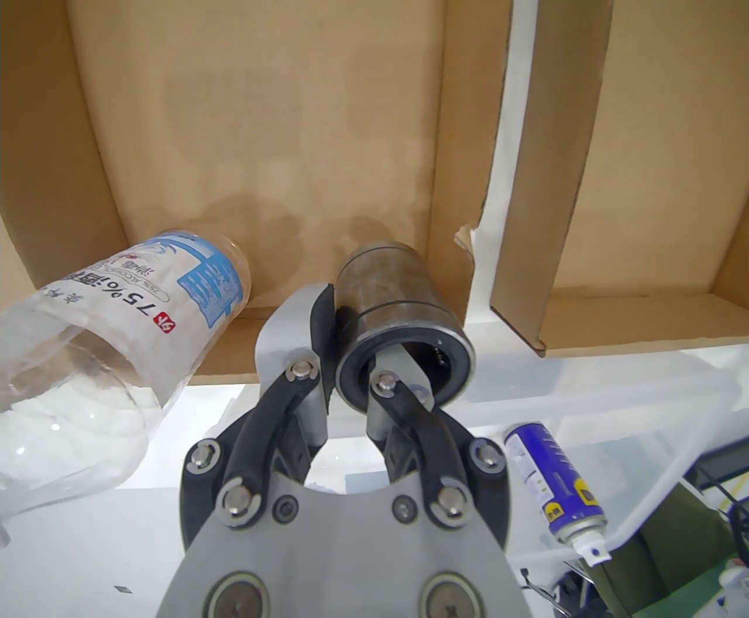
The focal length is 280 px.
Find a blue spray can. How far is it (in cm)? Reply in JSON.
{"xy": [550, 486], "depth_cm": 22.1}
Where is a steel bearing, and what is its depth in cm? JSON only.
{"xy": [392, 293], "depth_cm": 11.8}
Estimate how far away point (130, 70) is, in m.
0.139
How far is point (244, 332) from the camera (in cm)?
18.7
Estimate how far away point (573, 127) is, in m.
0.115
